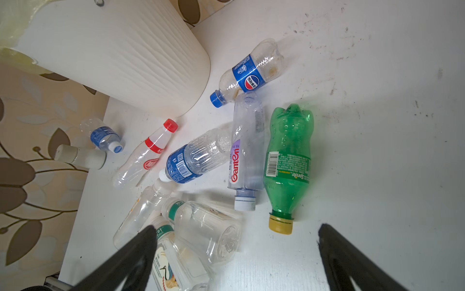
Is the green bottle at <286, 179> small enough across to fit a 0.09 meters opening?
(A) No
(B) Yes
(B)
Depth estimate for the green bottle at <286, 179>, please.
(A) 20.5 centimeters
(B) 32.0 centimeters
(A)
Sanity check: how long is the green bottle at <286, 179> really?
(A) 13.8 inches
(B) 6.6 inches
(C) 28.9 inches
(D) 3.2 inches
(B)
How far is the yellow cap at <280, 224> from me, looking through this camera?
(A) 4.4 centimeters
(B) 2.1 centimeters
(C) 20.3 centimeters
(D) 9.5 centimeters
(C)
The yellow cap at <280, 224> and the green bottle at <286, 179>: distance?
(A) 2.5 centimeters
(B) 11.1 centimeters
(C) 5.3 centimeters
(C)
